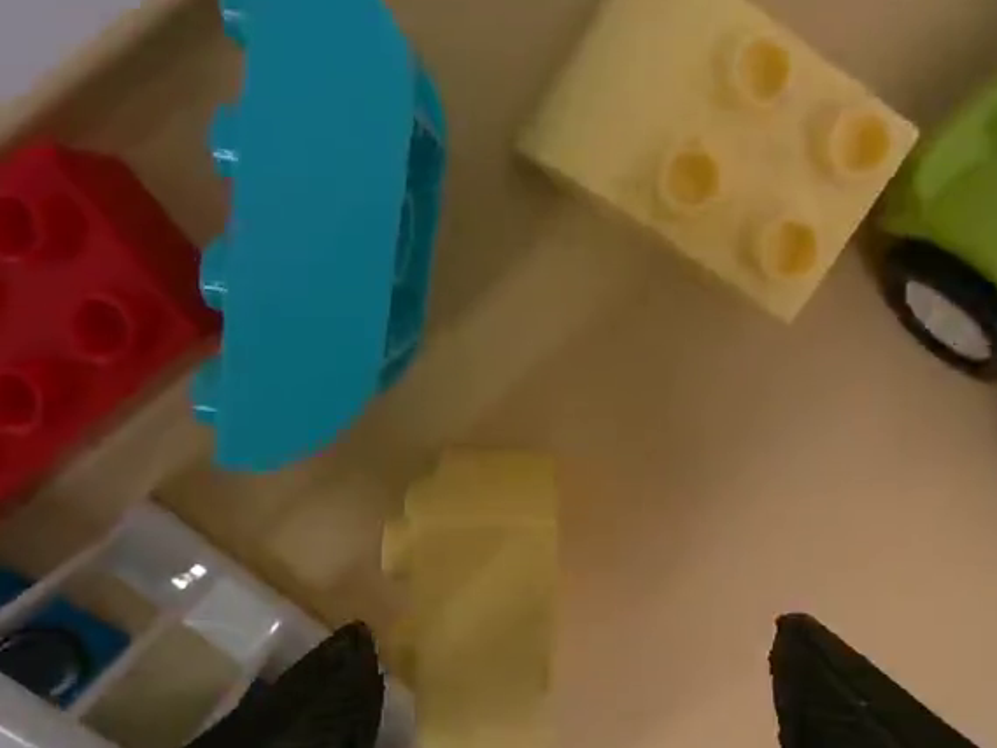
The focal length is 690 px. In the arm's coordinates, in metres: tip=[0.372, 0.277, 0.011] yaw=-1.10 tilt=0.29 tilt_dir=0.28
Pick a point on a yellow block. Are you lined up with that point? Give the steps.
Yellow block: at (482, 638)
Where the gripper would land: (568, 563)
Gap right in the picture: about -0.014 m
Gap up in the picture: about 0.001 m
Picture right, in the arm's axes = (cos(yaw), sin(yaw)) = (cos(-1.10), sin(-1.10)) = (0.454, -0.891)
Picture up, in the arm's axes = (-sin(yaw), cos(yaw)) = (0.891, 0.454)
Move = gap right * picture right + gap up * picture up = -0.014 * (0.454, -0.891) + 0.001 * (0.891, 0.454) = (-0.005, 0.013) m
Goal = tip + move = (0.372, 0.277) + (-0.005, 0.013) = (0.367, 0.290) m
Length of the move = sqrt((-0.005)^2 + 0.013^2) = 0.014 m
Lined up (within 0.02 m)? 0.014 < 0.02, so yes
